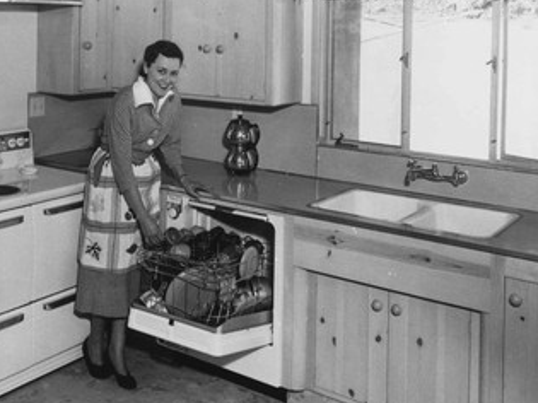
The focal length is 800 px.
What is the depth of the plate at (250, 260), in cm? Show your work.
Edges: (250, 246), (247, 279)
Physical size ≈ 13.3 cm
Size in pixels = √((250 − 247)² + (279 − 246)²) = 33 px
Depth = focal length × physical size ÷ size in pixels = 800 × 13.3 ÷ 33 = 322.4 cm
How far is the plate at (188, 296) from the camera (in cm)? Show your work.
Edges: (164, 293), (218, 293)
Physical size ≈ 20.9 cm
Size in pixels = 218 − 164 = 54 px
Depth = focal length × physical size ÷ size in pixels = 800 × 20.9 ÷ 54 = 309.6 cm
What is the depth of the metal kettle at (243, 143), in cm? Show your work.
Edges: (242, 114), (236, 174)
Physical size ≈ 29.6 cm
Size in pixels = √((242 − 236)² + (174 − 114)²) = 60 px
Depth = focal length × physical size ÷ size in pixels = 800 × 29.6 ÷ 60 = 394.7 cm
